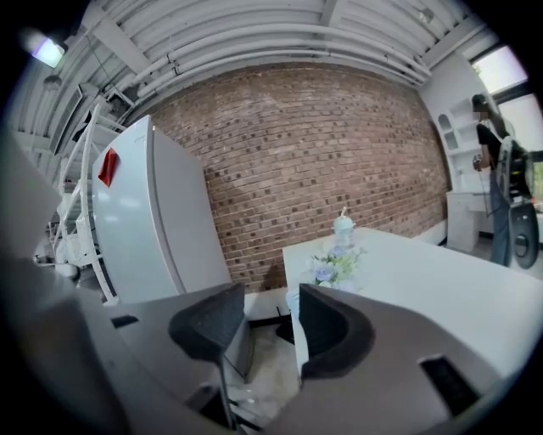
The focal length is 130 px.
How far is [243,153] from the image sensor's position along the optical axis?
0.92 metres

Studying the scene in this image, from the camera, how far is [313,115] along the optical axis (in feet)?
2.94

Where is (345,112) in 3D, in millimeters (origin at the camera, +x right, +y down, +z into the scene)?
(683, -1005, 893)

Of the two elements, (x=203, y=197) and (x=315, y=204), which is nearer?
(x=203, y=197)

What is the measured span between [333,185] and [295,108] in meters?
0.75

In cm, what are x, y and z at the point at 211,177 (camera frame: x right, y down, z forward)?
(-48.4, -34.1, 93.3)

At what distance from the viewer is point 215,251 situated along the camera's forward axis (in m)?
0.81

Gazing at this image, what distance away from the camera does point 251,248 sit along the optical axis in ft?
3.25

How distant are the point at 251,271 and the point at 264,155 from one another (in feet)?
3.05

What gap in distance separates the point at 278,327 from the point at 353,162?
156.4cm

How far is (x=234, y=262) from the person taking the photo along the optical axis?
1.00 m

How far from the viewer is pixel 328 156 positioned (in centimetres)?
93.2

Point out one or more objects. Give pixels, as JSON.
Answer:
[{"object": "counter", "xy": [440, 289]}]

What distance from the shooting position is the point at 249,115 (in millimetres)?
891

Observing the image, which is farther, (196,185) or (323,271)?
(196,185)

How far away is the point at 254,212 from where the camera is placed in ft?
3.16

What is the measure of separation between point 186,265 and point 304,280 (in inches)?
19.07

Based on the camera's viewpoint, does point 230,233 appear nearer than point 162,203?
No
